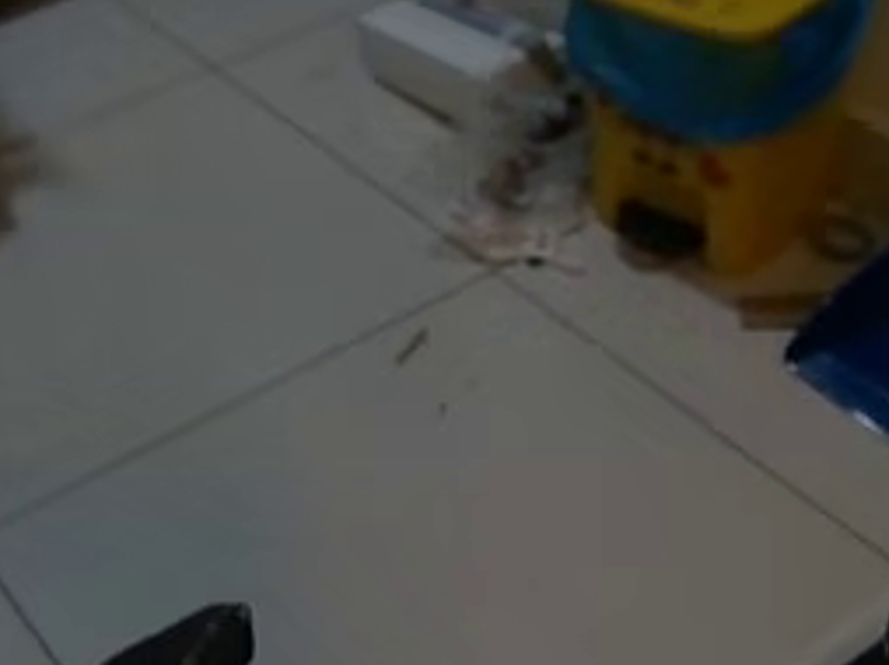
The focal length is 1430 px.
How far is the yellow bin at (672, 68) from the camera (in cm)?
126.1
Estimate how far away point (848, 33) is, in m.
1.202
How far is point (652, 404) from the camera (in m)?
1.241
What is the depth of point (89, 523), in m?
1.177
